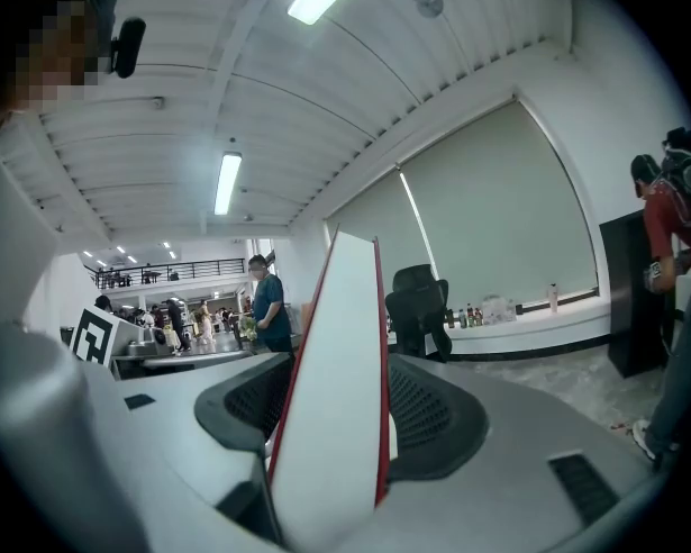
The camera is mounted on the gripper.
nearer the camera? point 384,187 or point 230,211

Point 384,187.

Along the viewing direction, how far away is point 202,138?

About 1.12 m.

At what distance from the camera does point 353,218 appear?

About 2.89 m.

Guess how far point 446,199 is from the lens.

About 1.78 m.

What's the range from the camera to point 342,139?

About 1.88 m.

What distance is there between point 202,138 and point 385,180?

About 2.43 m.

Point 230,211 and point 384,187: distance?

About 2.82 m.

